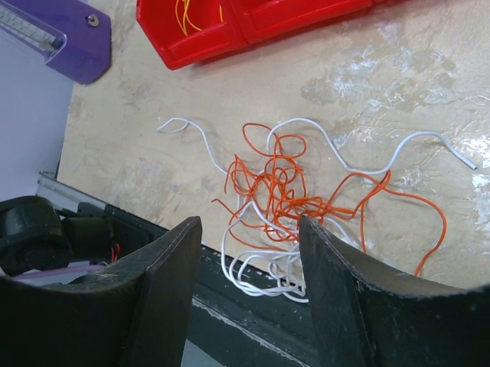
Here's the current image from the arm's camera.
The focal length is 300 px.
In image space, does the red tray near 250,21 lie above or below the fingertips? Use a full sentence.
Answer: In the picture, the red tray near 250,21 is above the fingertips.
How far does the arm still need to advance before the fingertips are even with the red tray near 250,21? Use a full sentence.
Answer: The fingertips would draw level with the red tray near 250,21 after a forward move of 0.222 metres.
